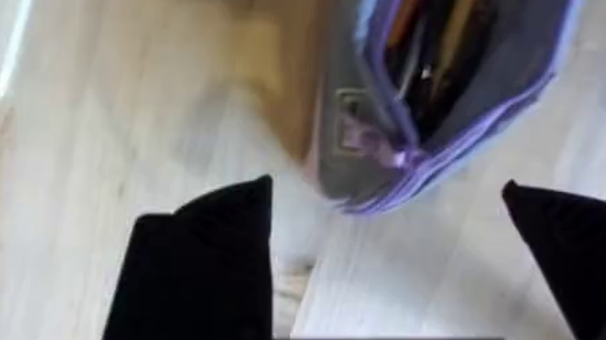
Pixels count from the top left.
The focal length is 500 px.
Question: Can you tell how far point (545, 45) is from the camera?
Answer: 0.249m.

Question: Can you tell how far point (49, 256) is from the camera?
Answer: 0.354m.

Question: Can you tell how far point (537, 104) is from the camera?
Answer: 0.348m.

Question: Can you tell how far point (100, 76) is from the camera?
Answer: 0.327m.

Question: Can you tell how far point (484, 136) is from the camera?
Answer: 0.257m.

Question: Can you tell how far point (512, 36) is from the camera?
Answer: 0.276m.

